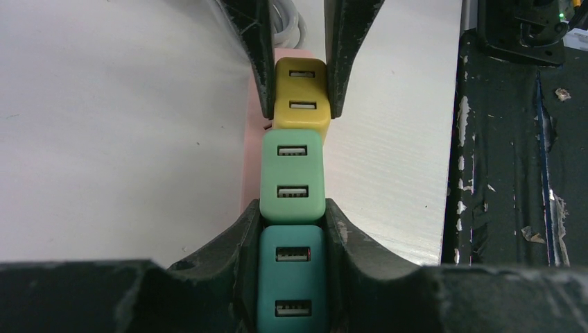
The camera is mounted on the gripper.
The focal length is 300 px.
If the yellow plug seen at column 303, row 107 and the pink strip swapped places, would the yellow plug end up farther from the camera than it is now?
yes
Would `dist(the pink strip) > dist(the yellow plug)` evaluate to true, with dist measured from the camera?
yes
